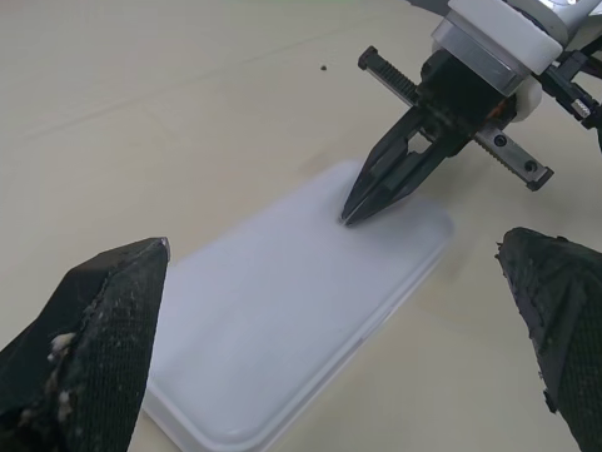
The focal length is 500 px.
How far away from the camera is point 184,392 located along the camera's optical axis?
0.212m

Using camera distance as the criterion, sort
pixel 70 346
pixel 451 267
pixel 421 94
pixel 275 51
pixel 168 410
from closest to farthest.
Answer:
pixel 70 346, pixel 168 410, pixel 421 94, pixel 451 267, pixel 275 51

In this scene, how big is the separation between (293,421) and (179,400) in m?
0.049

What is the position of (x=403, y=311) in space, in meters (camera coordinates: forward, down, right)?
(0.268, 0.046, 0.055)

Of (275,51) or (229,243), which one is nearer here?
(229,243)

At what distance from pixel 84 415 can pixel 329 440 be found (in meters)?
0.167

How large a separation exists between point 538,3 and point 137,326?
0.813 ft

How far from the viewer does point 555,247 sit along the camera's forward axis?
0.086m

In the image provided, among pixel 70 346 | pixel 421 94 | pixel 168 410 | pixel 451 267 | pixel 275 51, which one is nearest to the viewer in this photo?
pixel 70 346

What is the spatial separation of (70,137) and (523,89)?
286mm

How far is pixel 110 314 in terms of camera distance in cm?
7.2

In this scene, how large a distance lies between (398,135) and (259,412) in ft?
0.499

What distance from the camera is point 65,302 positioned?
70 millimetres

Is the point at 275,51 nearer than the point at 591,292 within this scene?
No

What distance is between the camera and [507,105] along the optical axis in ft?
0.857

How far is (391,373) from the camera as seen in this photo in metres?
0.239

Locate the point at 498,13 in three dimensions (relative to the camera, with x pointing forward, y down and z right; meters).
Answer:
(0.222, -0.098, 0.091)

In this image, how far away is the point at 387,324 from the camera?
0.258 meters

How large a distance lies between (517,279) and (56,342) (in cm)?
8.1

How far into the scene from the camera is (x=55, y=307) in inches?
2.73

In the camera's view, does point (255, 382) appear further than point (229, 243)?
No

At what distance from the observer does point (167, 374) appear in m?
0.216

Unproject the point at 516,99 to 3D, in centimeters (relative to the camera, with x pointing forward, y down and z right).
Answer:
(26.3, -6.8, 11.6)
